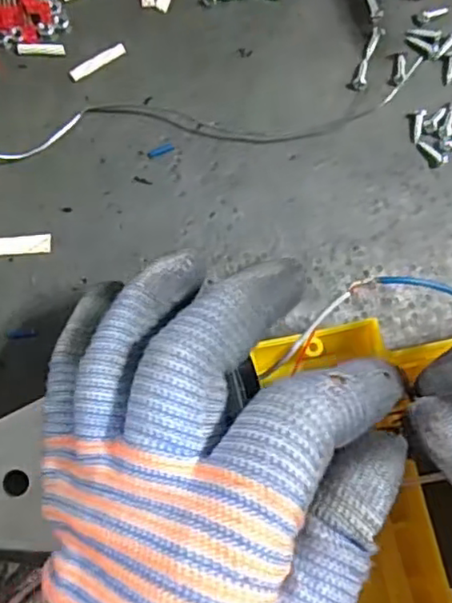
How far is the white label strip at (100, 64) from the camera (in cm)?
26.5
